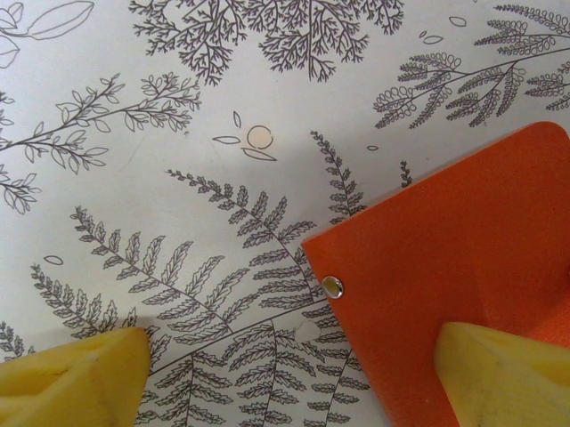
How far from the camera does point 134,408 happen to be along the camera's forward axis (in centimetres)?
8.5

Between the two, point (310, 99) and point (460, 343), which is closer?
point (460, 343)

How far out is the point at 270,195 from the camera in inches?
3.99

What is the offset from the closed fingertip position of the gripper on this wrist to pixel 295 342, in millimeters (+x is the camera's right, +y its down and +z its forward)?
(0, 2, 6)

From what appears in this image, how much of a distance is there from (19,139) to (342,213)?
0.10 metres

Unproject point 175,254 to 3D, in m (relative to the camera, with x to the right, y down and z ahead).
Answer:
(-0.032, 0.012, 0.099)

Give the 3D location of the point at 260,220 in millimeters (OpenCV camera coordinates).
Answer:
(-8, 2, 101)

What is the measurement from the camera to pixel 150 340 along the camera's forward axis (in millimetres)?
97

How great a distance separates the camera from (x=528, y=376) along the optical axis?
0.06m

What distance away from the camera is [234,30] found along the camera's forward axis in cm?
10.4

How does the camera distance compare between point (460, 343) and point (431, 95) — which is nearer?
point (460, 343)

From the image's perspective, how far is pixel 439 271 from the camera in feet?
0.30

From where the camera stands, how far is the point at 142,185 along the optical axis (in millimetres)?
100

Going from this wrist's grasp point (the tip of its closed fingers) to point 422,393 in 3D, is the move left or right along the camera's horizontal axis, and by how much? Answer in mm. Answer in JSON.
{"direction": "right", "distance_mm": 34}

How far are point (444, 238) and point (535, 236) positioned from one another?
2.6cm

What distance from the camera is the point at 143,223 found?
99mm

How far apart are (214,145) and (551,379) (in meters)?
0.10

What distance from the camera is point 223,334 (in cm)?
9.9

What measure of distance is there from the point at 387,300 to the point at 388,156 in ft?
0.14

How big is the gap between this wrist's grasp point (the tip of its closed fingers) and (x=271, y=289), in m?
0.02

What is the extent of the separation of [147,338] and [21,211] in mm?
51

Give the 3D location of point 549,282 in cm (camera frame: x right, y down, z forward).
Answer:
(7.2, 1.9, 9.4)

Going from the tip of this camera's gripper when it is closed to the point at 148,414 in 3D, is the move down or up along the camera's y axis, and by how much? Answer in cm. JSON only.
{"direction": "down", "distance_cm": 2.2}

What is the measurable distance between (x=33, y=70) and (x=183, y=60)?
0.04m
